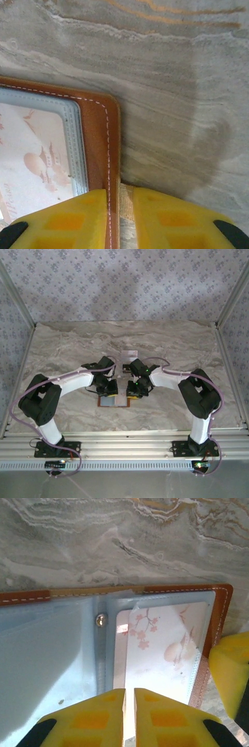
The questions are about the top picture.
Q: Distance of the card holder at (98, 126) from the gripper fingertips in cm? Leave out the unit.
A: 3.4
